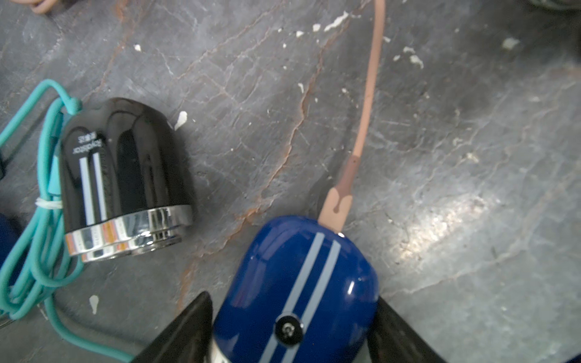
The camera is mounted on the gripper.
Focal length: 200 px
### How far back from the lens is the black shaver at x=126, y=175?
87 mm

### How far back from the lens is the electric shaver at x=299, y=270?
74 mm

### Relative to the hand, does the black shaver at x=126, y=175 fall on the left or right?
left

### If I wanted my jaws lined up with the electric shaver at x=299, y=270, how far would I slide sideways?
right 4 mm

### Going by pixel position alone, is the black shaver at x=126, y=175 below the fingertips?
no

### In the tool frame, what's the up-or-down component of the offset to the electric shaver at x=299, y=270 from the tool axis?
up 28 mm

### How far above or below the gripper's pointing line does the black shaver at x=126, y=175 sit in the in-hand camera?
up 51 mm

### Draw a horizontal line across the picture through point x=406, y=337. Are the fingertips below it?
no

